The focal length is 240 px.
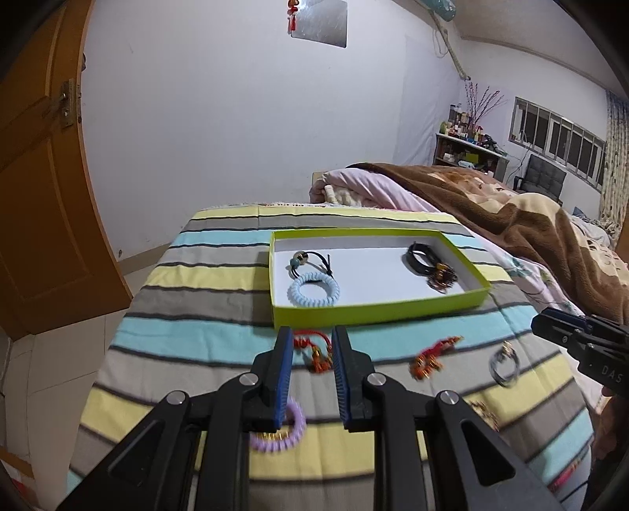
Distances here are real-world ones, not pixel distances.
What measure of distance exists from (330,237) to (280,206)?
6.74 inches

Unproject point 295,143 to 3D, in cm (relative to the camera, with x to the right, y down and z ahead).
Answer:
(-8.8, -73.5, 126.6)

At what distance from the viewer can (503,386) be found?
0.174 meters

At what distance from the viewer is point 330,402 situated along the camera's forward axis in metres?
0.179

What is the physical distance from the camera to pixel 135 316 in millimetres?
227

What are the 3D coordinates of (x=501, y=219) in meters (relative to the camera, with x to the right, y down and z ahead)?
(0.608, -0.160, 0.582)

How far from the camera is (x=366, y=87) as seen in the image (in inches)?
49.73

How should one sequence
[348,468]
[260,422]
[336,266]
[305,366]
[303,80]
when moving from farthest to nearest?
[303,80] → [336,266] → [305,366] → [348,468] → [260,422]

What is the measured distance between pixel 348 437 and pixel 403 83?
2.136 m

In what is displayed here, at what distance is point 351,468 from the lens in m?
0.131

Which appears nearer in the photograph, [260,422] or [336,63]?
[260,422]

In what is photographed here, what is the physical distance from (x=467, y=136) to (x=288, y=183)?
2.022 m

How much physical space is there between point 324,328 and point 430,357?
0.370 feet

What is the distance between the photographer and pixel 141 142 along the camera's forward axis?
0.807 m

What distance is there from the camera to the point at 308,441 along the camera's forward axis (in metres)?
0.150

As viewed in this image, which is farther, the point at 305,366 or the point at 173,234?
the point at 173,234

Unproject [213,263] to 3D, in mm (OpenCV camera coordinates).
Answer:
(-136, -10, 320)

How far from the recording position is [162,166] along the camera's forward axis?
0.940 metres

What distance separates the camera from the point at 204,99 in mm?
863

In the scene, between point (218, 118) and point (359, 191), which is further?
point (218, 118)

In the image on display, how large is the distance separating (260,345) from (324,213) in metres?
0.304

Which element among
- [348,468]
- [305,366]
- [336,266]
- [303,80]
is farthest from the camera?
[303,80]

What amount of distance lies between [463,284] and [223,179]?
121.1 cm
